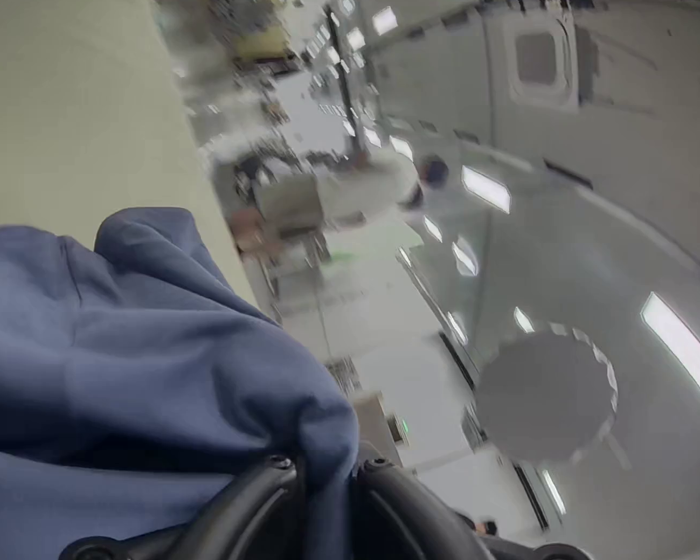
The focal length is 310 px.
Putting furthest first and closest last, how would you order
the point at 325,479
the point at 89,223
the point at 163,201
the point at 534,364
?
the point at 534,364
the point at 163,201
the point at 89,223
the point at 325,479

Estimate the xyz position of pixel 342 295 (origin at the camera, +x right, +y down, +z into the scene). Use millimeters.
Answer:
(-96, 191, 3906)

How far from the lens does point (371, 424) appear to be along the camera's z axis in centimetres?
131.7

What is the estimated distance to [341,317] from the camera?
11.653 ft

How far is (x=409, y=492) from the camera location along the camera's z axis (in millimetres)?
65

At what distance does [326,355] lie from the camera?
10.156 feet

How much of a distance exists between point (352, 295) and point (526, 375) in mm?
2589

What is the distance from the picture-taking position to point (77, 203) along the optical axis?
0.228 m

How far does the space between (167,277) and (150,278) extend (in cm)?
1.0

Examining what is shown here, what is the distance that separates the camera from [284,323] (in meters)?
3.650

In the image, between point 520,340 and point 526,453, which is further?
point 520,340

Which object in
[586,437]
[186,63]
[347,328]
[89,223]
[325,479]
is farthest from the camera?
[347,328]

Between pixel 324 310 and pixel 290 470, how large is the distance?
12.023 feet

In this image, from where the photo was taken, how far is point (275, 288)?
4.259 metres

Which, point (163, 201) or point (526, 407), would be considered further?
point (526, 407)

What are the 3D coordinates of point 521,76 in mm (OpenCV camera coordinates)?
(1866, -2261, 2559)

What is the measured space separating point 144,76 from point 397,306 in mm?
3320

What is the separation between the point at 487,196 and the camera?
14.395 ft

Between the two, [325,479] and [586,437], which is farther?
[586,437]

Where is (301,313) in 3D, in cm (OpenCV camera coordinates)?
(-59.9, 41.6, 372.8)

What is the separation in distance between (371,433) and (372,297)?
2.531 metres

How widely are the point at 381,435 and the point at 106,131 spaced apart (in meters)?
1.409

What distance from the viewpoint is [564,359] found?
140.5cm
